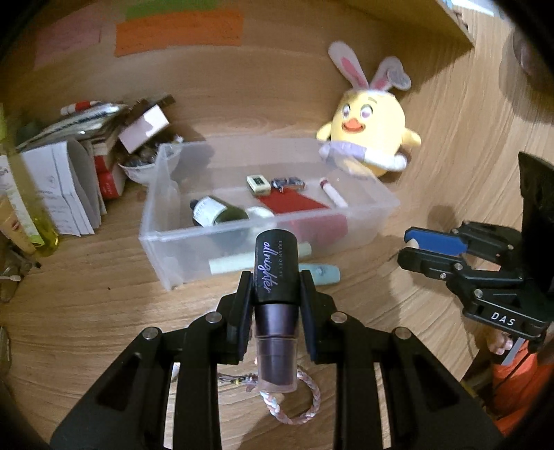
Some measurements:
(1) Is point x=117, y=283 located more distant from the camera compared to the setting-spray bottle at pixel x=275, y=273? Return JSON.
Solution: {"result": true}
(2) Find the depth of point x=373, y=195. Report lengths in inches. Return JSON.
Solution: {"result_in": 10.0}
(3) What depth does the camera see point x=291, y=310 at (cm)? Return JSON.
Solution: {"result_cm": 9.9}
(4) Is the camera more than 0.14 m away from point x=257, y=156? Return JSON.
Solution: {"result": true}
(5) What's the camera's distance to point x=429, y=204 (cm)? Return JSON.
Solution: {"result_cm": 34.5}
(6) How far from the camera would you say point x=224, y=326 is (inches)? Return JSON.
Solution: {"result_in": 3.0}
